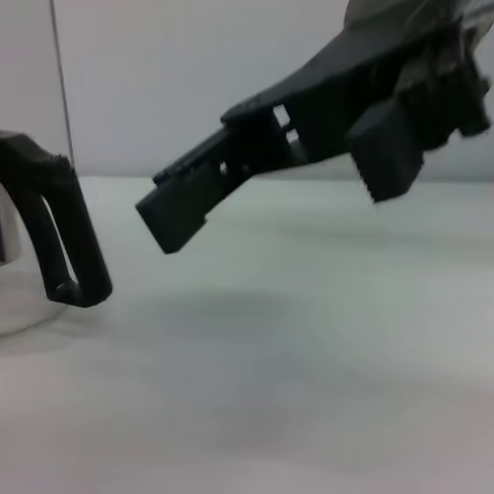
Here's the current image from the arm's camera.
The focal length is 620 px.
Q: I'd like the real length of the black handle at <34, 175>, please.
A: Around 10.9 cm
